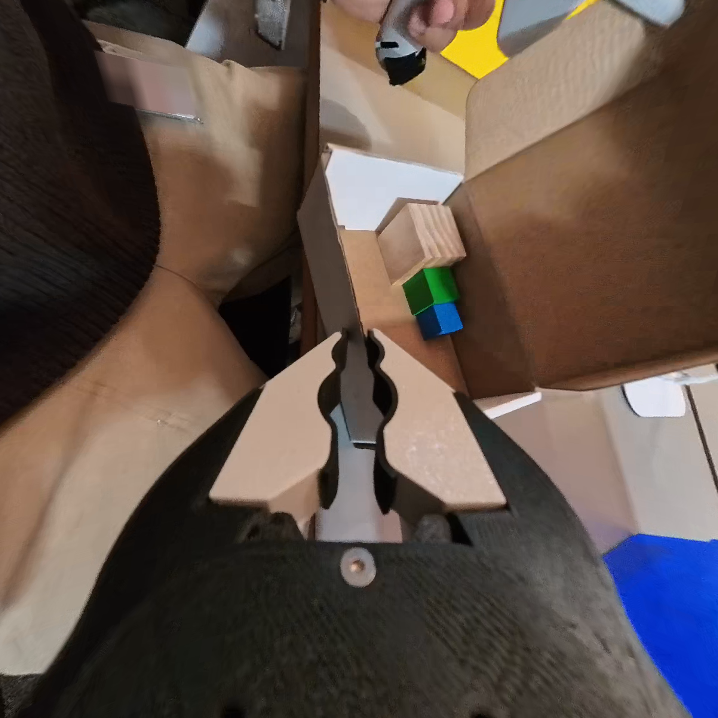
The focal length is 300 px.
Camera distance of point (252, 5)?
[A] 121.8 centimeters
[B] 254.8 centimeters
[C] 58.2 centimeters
[C]

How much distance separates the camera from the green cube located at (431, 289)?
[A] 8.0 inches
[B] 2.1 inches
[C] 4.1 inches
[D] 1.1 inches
[A]

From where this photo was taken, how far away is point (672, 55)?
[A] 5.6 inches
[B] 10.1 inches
[A]

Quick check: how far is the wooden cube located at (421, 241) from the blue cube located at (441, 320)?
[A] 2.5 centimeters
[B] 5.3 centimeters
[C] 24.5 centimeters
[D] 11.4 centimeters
[B]

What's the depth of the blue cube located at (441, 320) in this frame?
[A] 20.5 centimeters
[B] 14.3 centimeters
[A]

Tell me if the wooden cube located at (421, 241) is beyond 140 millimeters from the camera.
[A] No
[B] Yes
[B]

